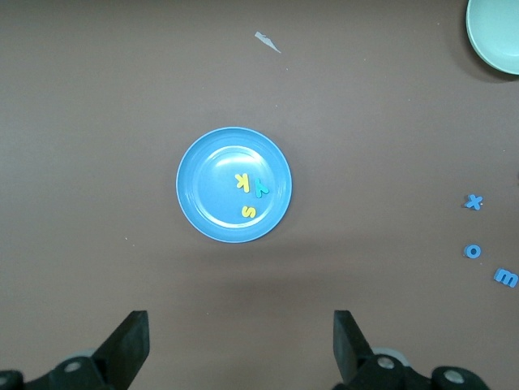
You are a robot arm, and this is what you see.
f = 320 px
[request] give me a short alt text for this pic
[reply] a robot gripper hovers over a grey-brown surface with a round dish and some colorful letter pieces.
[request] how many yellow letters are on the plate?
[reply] two yellow letters
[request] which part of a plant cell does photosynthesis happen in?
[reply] the chloroplasts
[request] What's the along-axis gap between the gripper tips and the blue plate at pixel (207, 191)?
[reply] The forward offset of the blue plate at pixel (207, 191) from the gripper's fingertips along the tool axis is 39.2 cm.
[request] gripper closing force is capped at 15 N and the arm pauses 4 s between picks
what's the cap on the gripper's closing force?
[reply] the gripper's closing force is capped at 15 N.
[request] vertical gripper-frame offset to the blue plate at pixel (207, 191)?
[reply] According to the wrist camera, the blue plate at pixel (207, 191) sits relative to the claw's center line at 4.1 cm up.
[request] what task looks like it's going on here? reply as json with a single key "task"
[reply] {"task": "picking up loose letter pieces and putting them on a plate"}
